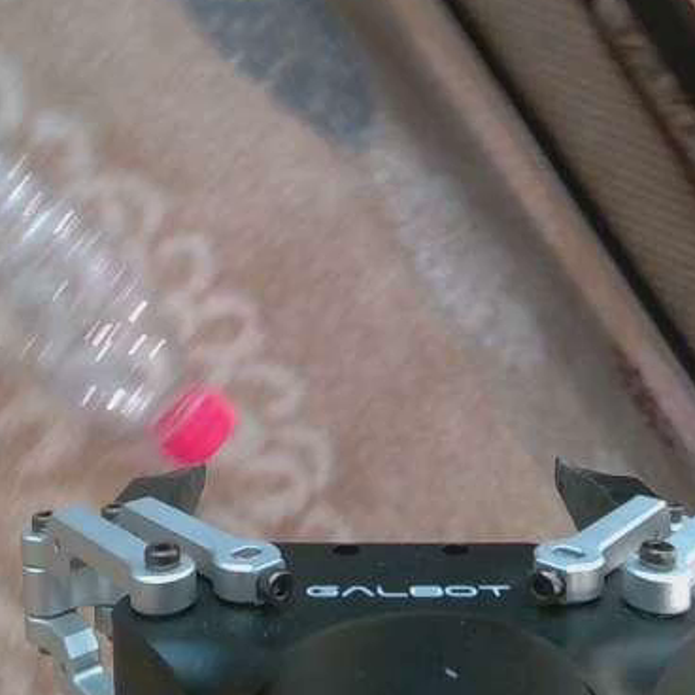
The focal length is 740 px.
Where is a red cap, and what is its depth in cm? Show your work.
Position in the image: (197, 425)
Opposite edges: (166, 457), (226, 396)
Size in the image = √((226 - 166)² + (457 - 396)²) = 86 px
Actual size ≈ 3.3 cm
Distance = focal length × actual size / size in the image = 740 × 3.3 / 86 = 28.4 cm
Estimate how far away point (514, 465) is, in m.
0.625
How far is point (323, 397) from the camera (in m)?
0.447
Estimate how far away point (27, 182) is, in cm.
34.1
